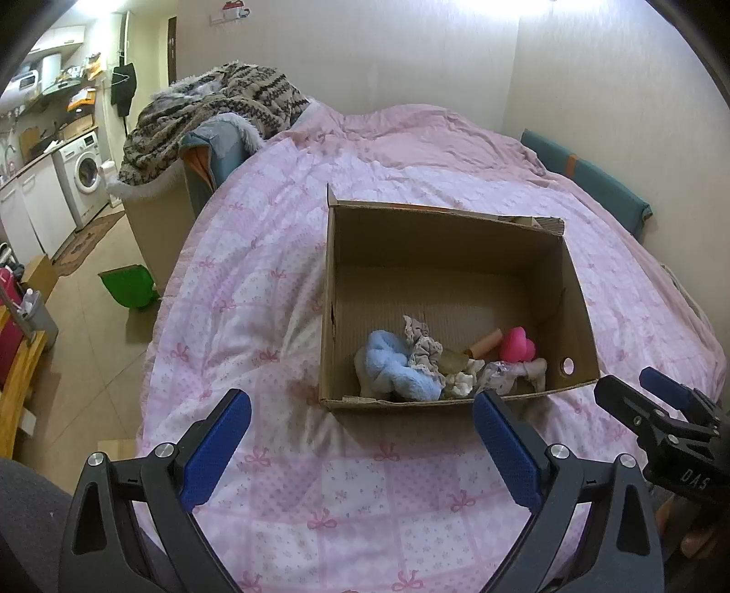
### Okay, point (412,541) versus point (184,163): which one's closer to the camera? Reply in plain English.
Of point (412,541) and point (184,163), nearest the camera position is point (412,541).

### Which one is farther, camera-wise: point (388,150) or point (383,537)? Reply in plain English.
In terms of distance to the camera, between point (388,150) and point (383,537) the larger belongs to point (388,150).

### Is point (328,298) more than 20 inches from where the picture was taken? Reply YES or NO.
NO

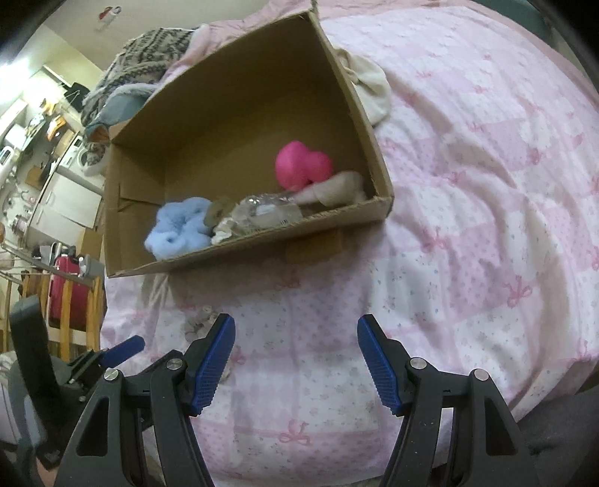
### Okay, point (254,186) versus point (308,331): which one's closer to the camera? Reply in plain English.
Of point (254,186) and point (308,331), nearest the camera position is point (308,331).

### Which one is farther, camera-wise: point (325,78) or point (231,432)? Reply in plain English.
In terms of distance to the camera, between point (325,78) and point (231,432) the larger belongs to point (325,78).

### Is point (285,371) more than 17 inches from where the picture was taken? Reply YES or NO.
NO

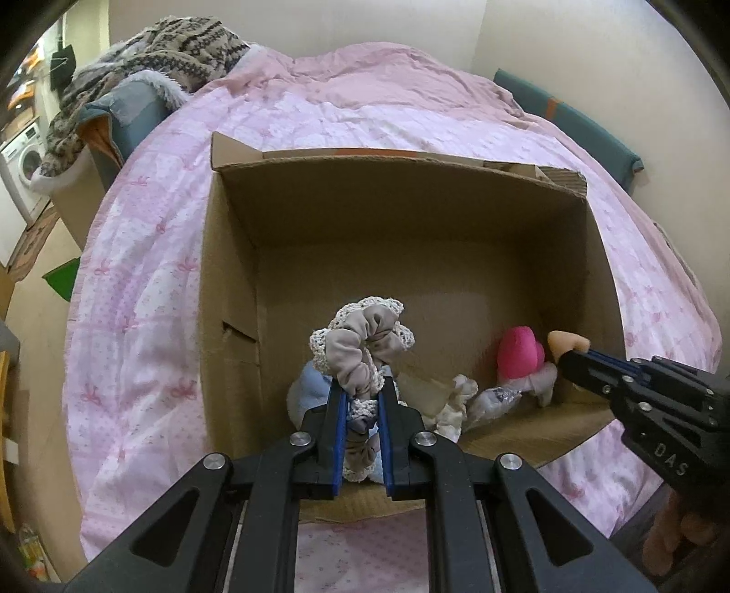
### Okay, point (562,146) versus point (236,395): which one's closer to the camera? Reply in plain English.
Of point (562,146) and point (236,395), nearest the camera position is point (236,395).

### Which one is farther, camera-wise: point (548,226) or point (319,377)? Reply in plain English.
In terms of distance to the camera, between point (548,226) and point (319,377) the larger belongs to point (548,226).

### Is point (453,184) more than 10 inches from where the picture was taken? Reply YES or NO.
NO

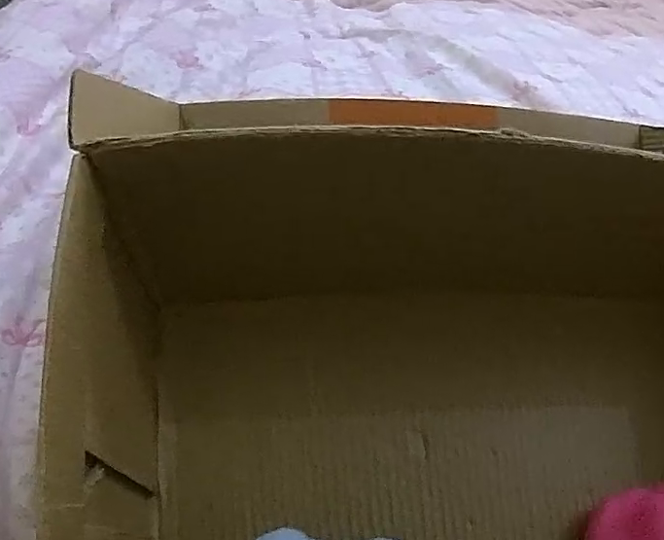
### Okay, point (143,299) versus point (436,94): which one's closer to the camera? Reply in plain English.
Of point (143,299) and point (436,94), nearest the camera position is point (143,299).

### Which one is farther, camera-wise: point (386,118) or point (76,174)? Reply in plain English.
In terms of distance to the camera, between point (386,118) and point (76,174) the larger belongs to point (386,118).

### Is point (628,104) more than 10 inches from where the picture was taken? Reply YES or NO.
YES

